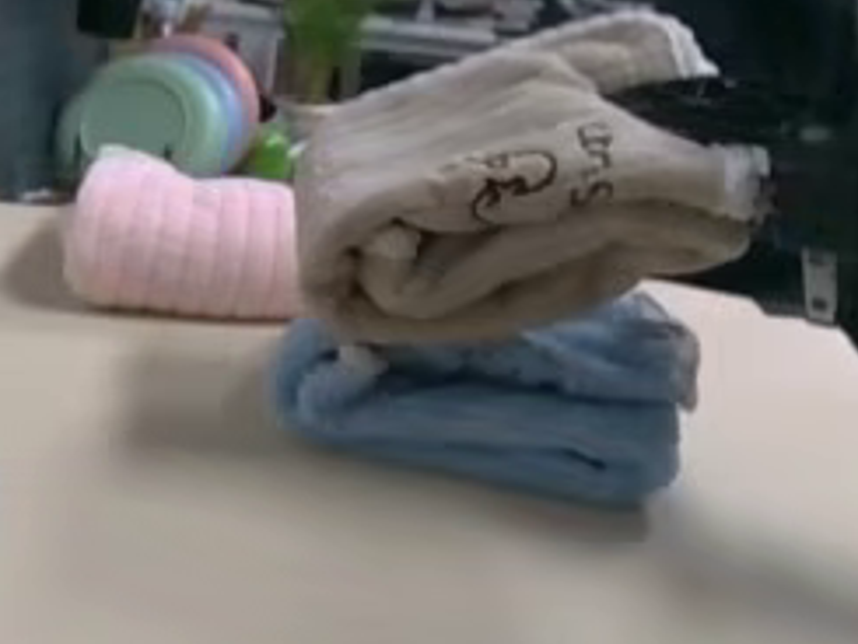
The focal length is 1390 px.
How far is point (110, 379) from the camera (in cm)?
52.0
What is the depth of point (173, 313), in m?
0.610
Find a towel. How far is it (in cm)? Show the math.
Position in the image: (555, 411)
Edge pixels: (274, 400), (691, 400)
Apparent size = 691 - 274 = 417 px
Physical size ≈ 14.1 cm
Distance = focal length · physical size / apparent size = 1390 · 14.1 / 417 = 47.0 cm
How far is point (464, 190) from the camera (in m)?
0.427
